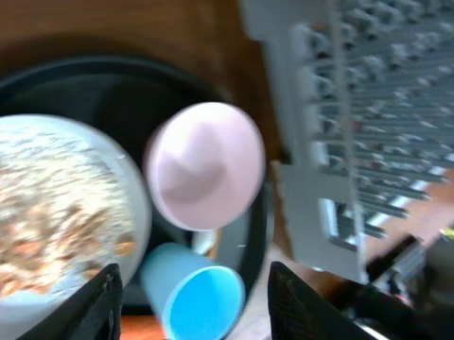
Q1. In the hand cam, gripper up or down to aim squarely at the round tray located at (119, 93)?
1. down
2. up
A1. 2

Q2. The bowl located at (203, 160) — depth?
1. 59.0 centimeters
2. 33.2 centimeters
3. 105.0 centimeters
4. 186.7 centimeters
A2. 2

Q3. what correction lines the end effector up with the small light-blue cup? horizontal and vertical
1. 1.1 centimeters to the left / 11.5 centimeters up
2. 1.1 centimeters to the left / 11.5 centimeters down
A3. 2

Q4. The round tray — left of the gripper or not?
1. Yes
2. No
A4. 1

